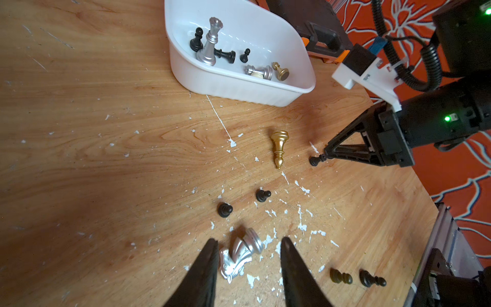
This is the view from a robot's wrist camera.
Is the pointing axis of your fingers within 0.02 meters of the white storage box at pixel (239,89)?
No
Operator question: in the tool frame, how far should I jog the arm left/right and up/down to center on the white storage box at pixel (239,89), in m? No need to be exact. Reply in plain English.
You'd move 0.01 meters to the left and 0.05 meters up.
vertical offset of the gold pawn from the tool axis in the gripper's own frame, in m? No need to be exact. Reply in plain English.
0.06 meters up in the wrist view.
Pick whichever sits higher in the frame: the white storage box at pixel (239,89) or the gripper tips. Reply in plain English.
The white storage box at pixel (239,89) is higher in the frame.
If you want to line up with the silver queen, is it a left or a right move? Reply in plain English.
For the silver queen, it's left.
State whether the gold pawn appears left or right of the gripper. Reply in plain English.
I'm going with right.
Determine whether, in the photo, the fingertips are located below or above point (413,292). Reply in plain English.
The fingertips appear above point (413,292) in the photo.
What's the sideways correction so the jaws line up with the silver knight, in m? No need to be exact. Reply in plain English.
It's 0.01 meters to the left.
